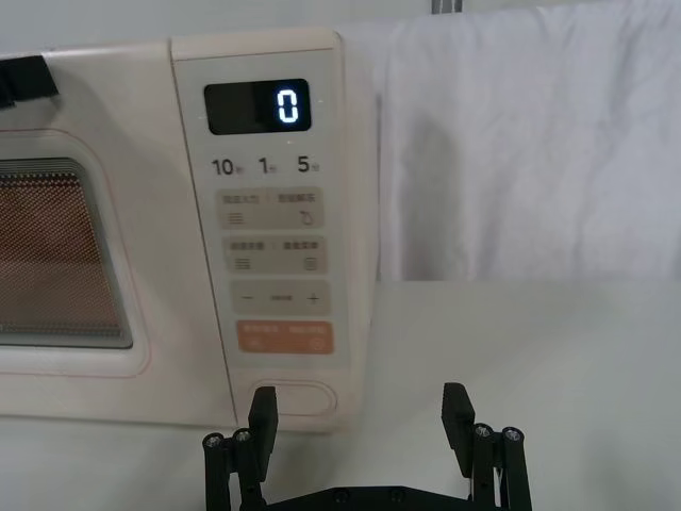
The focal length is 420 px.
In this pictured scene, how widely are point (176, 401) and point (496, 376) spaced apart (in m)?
0.250

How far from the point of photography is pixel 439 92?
511mm

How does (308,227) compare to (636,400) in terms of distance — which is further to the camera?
(636,400)

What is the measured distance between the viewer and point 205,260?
0.239m

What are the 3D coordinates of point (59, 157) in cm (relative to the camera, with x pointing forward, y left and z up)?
(22.7, 15.4, 5.5)

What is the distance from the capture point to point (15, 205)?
24.5 centimetres

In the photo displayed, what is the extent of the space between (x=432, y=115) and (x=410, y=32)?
99 millimetres

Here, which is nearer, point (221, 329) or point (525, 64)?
point (221, 329)

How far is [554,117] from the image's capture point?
1.668 feet

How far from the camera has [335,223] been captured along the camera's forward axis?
22.3 centimetres

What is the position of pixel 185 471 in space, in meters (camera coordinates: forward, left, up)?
(0.272, 0.101, -0.139)

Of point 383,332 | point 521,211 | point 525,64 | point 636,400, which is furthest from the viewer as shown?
point 521,211

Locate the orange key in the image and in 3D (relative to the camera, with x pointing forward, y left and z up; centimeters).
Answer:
(284,338), at (25.2, 3.3, -4.8)

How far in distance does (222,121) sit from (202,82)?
20mm

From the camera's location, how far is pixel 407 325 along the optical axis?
1.399 feet

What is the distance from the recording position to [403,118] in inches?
20.77

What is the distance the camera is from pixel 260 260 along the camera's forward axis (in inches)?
9.23

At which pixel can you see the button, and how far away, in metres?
(295, 398), 0.270 metres
